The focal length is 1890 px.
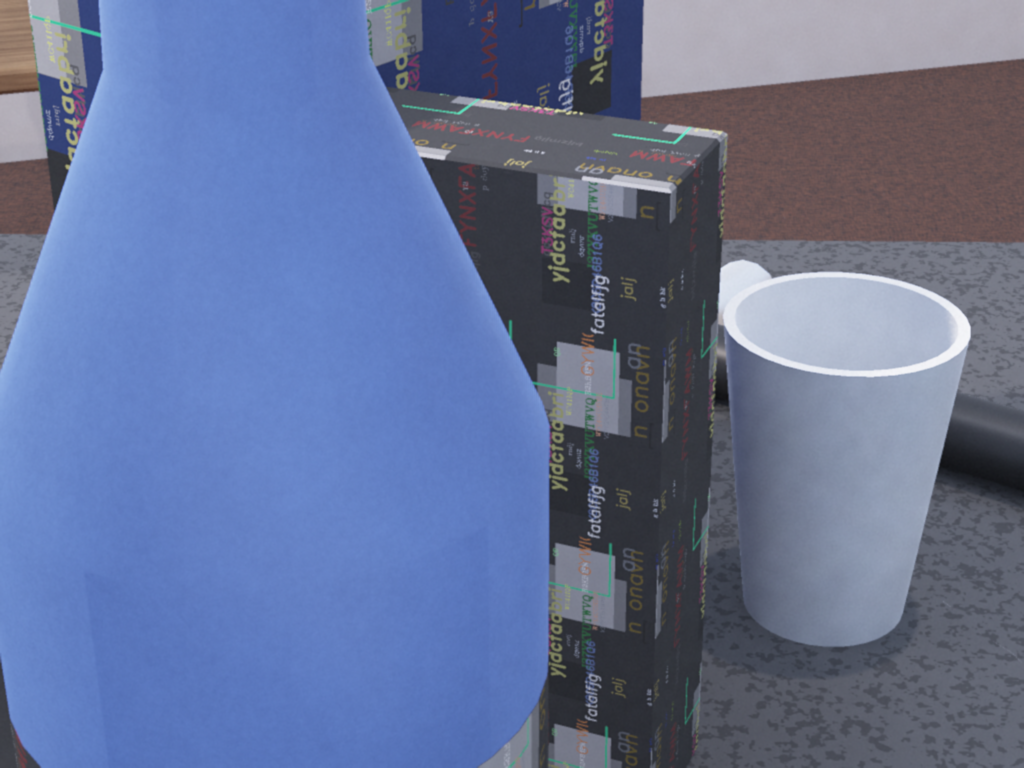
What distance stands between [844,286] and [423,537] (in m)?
0.33

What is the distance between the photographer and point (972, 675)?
0.52 m

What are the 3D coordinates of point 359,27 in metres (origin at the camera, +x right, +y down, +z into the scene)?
(-0.018, -0.042, 0.223)

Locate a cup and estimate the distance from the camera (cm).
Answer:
[836, 445], 49.1 cm

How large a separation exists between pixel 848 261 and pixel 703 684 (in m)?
0.30

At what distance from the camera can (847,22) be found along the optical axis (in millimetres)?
3463

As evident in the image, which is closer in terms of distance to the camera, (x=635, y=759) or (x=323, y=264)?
(x=323, y=264)

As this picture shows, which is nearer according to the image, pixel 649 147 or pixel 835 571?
pixel 649 147

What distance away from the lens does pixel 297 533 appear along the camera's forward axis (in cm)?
21.9

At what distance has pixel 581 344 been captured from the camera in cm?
40.5

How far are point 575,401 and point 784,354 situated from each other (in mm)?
144

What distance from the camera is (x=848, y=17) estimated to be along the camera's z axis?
11.350 ft

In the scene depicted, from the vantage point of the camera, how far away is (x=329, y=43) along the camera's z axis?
21.7cm

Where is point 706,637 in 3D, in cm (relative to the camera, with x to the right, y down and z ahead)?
(5.5, 7.2, 53.3)

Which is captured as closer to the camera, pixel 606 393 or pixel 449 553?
pixel 449 553

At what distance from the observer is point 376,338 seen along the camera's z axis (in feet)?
0.73

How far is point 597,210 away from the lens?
0.39 m

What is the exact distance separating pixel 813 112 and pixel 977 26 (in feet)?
1.47
